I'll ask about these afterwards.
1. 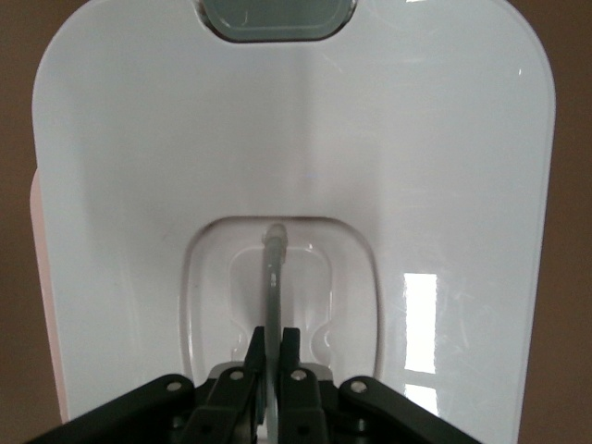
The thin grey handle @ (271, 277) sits 0.159 metres from the camera.
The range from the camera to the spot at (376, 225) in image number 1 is 0.155 metres.
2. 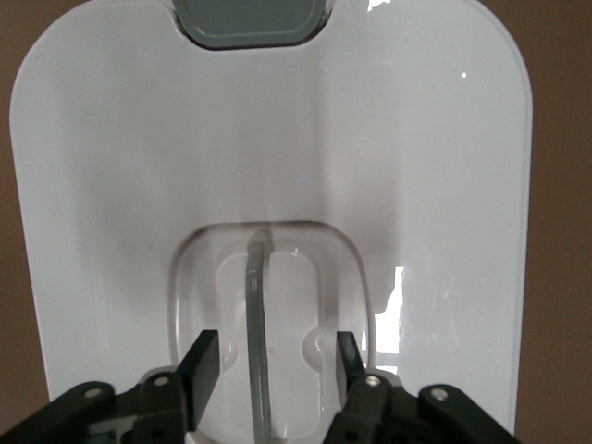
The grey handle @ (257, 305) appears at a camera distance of 0.164 metres.
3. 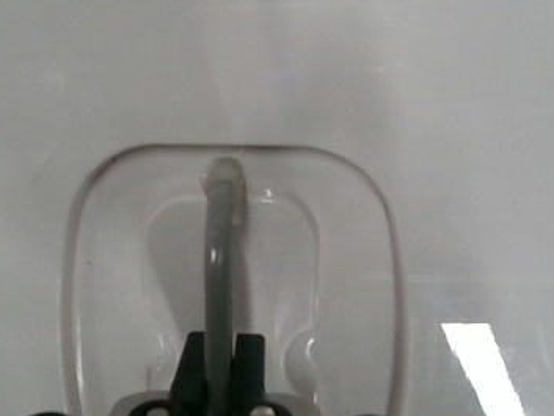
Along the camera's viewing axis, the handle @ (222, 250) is 0.134 metres out.
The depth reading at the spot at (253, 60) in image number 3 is 0.167 metres.
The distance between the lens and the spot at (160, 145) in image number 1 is 0.156 metres.
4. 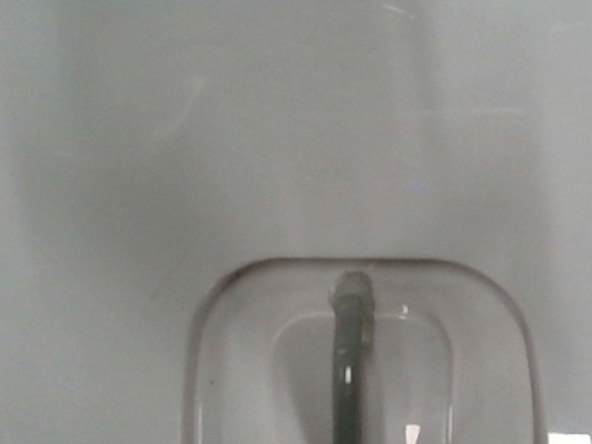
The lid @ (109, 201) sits 0.173 metres from the camera.
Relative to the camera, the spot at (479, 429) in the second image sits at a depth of 0.091 metres.
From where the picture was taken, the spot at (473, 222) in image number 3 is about 0.163 metres away.
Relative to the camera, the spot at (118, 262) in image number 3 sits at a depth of 0.167 metres.
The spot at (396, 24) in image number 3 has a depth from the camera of 0.149 metres.
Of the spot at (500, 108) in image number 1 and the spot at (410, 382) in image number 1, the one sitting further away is the spot at (410, 382) in image number 1.
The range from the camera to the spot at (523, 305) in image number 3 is 0.166 metres.
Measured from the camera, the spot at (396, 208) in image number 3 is 0.163 metres away.
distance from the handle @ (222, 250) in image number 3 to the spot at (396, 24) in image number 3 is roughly 0.071 metres
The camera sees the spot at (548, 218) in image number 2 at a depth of 0.155 metres.
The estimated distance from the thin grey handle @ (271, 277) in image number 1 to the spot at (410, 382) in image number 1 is 0.083 metres.
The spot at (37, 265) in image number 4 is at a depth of 0.180 metres.
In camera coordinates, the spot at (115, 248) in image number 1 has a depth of 0.166 metres.
